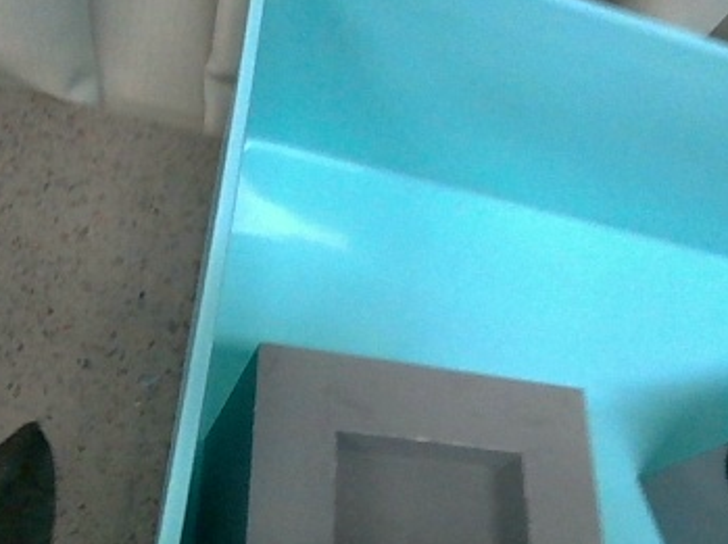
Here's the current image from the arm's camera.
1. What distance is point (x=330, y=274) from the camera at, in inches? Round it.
Approximately 12 in.
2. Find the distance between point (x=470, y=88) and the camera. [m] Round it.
0.31 m, roughly.
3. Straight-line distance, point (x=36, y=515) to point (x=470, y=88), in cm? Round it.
Straight line: 25 cm.
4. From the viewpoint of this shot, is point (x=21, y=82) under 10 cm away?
No.
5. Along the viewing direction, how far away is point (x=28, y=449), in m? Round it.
Its depth is about 0.09 m.
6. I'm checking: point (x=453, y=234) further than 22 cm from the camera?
Yes.
